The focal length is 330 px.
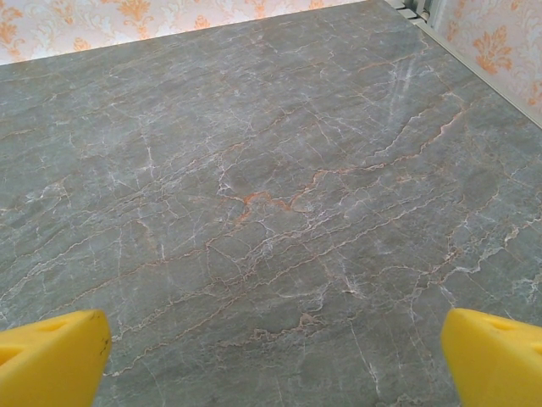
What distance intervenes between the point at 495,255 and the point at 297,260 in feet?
0.34

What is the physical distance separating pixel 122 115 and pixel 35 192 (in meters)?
0.09

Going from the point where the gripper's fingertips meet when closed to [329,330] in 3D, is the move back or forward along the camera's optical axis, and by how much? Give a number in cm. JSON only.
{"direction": "forward", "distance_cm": 6.2}

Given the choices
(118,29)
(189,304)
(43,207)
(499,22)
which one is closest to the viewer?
(189,304)

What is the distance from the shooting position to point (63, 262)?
0.19 meters

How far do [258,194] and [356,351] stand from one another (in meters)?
0.11

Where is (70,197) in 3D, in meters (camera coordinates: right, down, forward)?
(-0.137, -0.002, 0.221)

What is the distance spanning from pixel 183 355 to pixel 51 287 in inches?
3.46

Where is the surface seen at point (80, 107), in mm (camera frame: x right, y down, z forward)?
(-172, -82, 290)

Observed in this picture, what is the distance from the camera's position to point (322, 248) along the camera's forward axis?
0.18 metres

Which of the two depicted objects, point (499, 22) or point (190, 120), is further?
point (499, 22)

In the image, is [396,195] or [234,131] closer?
[396,195]

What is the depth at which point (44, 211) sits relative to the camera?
215 mm

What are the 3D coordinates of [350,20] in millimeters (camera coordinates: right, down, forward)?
(83, -196, 359)

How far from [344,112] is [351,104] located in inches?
0.46

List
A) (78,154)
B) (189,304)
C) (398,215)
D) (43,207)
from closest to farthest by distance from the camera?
(189,304) < (398,215) < (43,207) < (78,154)

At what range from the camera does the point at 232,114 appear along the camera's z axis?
0.27 m

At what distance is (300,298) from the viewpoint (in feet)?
0.55

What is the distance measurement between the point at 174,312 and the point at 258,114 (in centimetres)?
16.2

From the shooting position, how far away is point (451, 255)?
175 millimetres

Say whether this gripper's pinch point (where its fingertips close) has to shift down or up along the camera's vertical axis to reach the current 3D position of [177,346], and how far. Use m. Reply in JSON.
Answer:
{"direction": "down", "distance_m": 0.033}

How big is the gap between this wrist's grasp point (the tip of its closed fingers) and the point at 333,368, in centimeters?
6.9

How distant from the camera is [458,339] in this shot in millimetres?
87

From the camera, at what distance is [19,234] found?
0.20 metres

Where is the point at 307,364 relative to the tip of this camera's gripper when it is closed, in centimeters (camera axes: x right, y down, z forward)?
(1.4, 3.7, 5.3)

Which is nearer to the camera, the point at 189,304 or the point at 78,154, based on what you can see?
the point at 189,304

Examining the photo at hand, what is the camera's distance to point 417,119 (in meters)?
0.25
